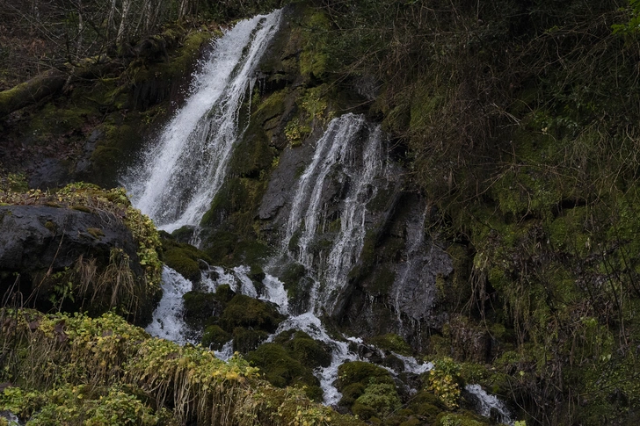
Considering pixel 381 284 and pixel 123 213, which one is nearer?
pixel 123 213

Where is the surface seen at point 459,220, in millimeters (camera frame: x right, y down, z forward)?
(2266, 114, 9906)

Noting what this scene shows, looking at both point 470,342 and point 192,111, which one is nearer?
point 470,342

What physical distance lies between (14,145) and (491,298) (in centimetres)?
1155

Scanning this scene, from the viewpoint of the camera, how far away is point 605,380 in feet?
20.7

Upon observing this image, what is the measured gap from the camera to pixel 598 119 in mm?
7875

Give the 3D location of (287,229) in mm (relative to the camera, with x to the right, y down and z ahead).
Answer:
(-586, 305, 11117)

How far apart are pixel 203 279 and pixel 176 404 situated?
3754 mm

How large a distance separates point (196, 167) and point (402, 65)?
208 inches

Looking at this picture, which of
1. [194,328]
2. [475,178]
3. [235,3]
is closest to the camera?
[194,328]

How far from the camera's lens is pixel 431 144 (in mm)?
9523

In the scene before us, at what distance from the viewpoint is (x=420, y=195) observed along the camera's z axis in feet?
35.9

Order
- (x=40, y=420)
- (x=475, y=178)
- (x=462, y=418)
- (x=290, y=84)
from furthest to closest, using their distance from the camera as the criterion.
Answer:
(x=290, y=84), (x=475, y=178), (x=462, y=418), (x=40, y=420)

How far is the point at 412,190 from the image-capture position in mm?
10750

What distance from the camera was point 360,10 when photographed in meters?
12.0

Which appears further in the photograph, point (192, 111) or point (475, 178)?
point (192, 111)

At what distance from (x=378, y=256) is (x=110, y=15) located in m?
9.84

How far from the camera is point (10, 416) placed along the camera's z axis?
195 inches

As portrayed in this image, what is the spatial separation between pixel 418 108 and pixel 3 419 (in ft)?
27.8

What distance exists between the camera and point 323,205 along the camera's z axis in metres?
11.0

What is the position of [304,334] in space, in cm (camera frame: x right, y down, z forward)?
(-19, 154, 771)

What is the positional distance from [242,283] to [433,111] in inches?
164

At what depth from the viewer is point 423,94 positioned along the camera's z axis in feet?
35.8
